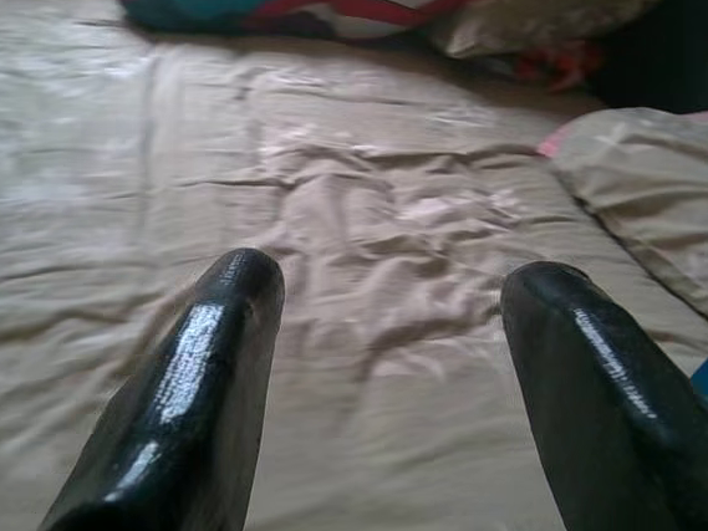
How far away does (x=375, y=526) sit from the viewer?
0.31 meters

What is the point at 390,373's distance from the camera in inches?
16.07

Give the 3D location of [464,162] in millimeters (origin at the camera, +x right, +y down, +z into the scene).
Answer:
(163, -153, 737)

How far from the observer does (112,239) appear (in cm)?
47.4

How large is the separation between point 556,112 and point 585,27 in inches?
7.46

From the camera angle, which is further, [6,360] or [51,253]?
[51,253]

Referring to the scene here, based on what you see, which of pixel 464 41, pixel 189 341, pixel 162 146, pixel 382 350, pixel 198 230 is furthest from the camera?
pixel 464 41

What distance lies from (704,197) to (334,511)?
1.724ft

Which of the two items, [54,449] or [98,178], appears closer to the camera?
[54,449]

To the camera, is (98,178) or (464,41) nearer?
(98,178)

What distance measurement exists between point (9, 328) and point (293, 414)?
224 mm

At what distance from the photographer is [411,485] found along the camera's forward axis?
1.110ft

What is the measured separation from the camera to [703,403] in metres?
0.06

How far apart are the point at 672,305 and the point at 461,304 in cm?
25.4

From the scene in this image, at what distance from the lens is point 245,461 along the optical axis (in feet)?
0.24

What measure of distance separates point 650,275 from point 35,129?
755 mm

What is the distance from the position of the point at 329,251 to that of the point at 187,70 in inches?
18.91

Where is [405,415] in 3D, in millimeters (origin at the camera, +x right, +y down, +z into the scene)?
(38, 114, 380)

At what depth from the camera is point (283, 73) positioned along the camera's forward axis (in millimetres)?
848

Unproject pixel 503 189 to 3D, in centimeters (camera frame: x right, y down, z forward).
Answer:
(21.0, -10.7, 70.0)

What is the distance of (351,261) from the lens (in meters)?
0.51

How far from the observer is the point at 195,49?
0.87m

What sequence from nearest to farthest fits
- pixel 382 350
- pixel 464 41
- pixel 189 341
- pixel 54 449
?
1. pixel 189 341
2. pixel 54 449
3. pixel 382 350
4. pixel 464 41
